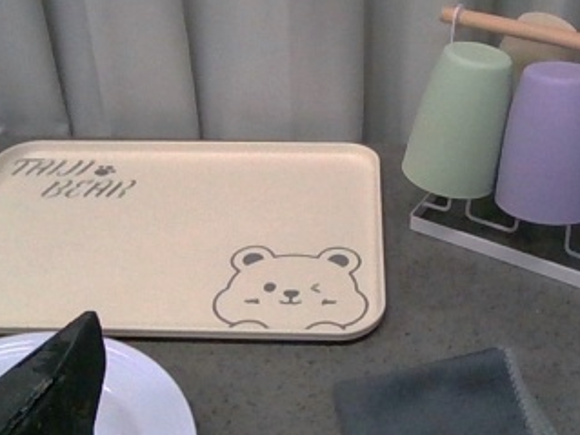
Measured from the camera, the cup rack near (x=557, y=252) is 59.1 centimeters away.
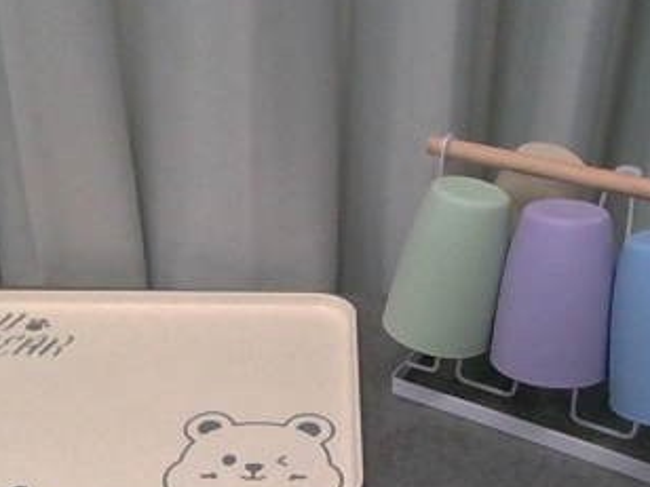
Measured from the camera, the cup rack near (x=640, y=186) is 54.3 centimeters away.
